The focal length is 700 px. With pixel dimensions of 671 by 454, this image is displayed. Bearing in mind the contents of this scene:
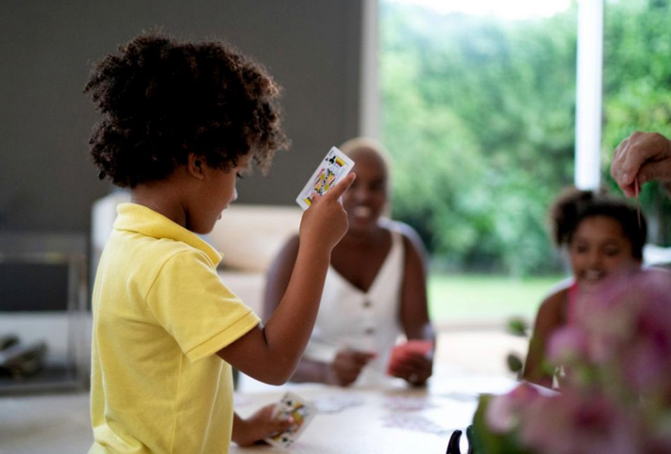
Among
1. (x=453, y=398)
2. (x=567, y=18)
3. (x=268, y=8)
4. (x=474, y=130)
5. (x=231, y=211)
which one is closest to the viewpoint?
(x=453, y=398)

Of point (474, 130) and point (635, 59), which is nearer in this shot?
point (635, 59)

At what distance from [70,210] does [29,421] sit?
76.5 inches

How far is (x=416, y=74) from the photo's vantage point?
321 inches

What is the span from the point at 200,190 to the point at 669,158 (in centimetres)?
75

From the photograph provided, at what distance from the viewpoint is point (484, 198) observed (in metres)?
8.36

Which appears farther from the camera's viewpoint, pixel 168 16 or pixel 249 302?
pixel 168 16

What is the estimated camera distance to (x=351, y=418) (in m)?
1.07

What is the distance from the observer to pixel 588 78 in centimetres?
486

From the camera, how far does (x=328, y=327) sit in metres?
1.85

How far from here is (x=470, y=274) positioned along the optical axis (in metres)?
8.65

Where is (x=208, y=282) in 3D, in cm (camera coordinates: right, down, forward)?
(-14, 6, 77)

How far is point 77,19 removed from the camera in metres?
3.86

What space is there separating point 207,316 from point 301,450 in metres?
0.28

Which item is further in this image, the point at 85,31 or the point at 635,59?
the point at 635,59

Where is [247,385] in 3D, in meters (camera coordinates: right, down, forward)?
(-0.26, 0.47, 2.09)

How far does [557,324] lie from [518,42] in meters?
7.21

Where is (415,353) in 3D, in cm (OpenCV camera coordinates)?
(15, 24, 131)

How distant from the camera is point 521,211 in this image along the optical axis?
8312mm

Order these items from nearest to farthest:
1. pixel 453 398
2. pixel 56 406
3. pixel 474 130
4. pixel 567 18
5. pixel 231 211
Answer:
pixel 453 398 < pixel 56 406 < pixel 231 211 < pixel 567 18 < pixel 474 130

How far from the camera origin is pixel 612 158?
1.18m

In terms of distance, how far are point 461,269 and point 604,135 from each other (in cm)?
400

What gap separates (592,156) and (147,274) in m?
4.57
